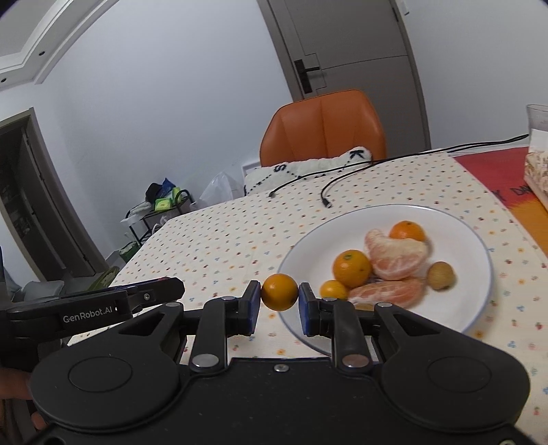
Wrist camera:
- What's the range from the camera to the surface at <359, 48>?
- Approximately 130.1 centimetres.
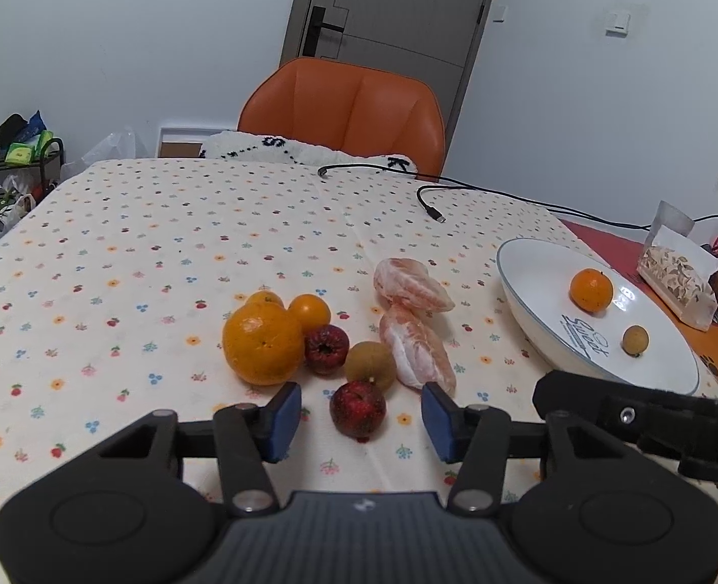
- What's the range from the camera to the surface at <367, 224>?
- Approximately 36.7 centimetres.
